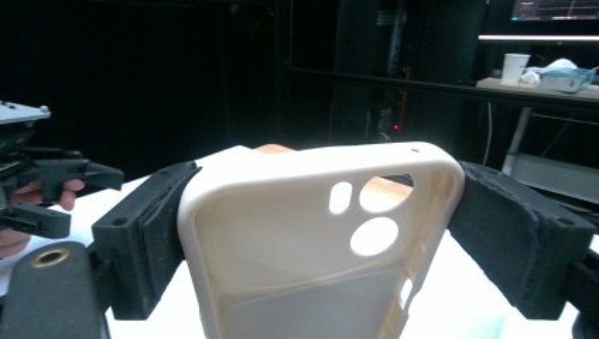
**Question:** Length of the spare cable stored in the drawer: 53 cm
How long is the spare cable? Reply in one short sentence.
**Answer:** The spare cable is 53 cm long.

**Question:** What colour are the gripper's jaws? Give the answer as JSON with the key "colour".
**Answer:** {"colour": "black"}

**Question:** What distance is the spot at (222, 126) from the camera at (centimetres)? No need to be exact. Just the number.
**Answer:** 151

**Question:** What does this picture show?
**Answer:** A pale phone case is held between the dark jaws of a gripper above a bright white surface, with a dark room behind it.

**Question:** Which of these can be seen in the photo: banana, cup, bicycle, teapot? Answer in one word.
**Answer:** Cup

